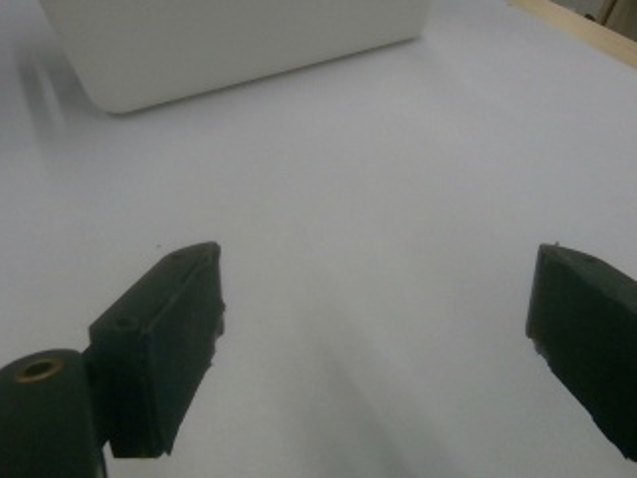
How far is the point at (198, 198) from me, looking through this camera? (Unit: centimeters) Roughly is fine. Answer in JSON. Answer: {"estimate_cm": 24}
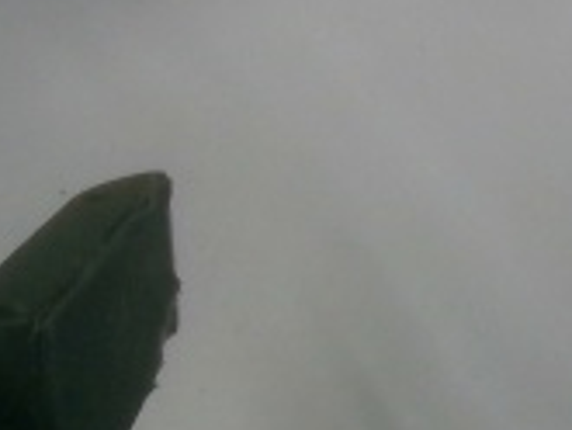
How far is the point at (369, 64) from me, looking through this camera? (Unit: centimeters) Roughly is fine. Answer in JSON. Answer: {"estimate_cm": 25}
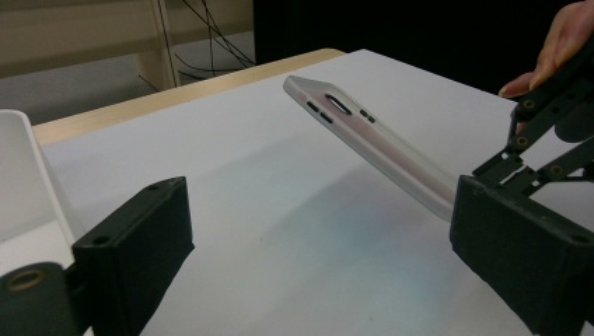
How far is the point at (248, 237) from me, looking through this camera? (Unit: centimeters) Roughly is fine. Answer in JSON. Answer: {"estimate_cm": 25}
